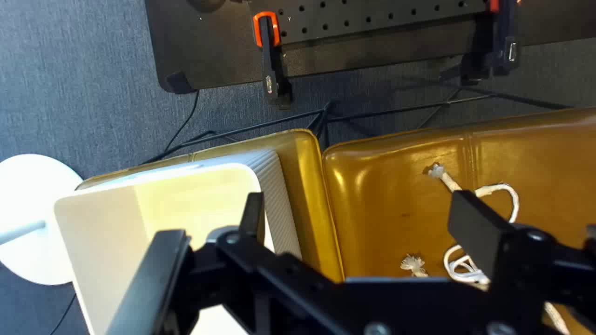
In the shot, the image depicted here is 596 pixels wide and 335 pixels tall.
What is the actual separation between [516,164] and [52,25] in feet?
5.478

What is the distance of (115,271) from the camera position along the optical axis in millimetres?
537

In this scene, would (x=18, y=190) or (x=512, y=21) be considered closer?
(x=512, y=21)

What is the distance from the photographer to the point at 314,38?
0.406m

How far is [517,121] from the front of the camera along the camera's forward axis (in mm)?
518

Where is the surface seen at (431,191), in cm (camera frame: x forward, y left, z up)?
(53.8, -21.0, -3.6)

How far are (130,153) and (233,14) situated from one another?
116.7 cm

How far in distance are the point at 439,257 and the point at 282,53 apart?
40.2cm

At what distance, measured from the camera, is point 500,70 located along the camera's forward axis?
1.221 feet

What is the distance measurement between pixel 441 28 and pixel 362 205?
10.97 inches

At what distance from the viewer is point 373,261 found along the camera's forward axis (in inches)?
22.31

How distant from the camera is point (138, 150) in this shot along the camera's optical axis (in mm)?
1404

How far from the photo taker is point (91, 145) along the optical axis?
143.0 cm

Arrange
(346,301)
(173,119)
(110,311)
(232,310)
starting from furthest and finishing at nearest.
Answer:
(173,119)
(110,311)
(232,310)
(346,301)

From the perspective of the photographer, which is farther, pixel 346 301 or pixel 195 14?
pixel 195 14

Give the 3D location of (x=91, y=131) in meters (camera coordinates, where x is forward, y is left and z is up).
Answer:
(1.422, 0.861, 0.154)

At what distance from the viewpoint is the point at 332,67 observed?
420 millimetres

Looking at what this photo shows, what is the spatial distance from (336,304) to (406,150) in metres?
0.486

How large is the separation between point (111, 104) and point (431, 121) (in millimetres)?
1235

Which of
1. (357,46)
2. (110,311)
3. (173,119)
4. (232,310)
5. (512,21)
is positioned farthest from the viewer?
(173,119)

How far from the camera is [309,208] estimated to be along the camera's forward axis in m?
0.548

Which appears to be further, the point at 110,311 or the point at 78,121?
the point at 78,121

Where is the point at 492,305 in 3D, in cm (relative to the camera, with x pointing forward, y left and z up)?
(7.5, -4.3, -3.0)
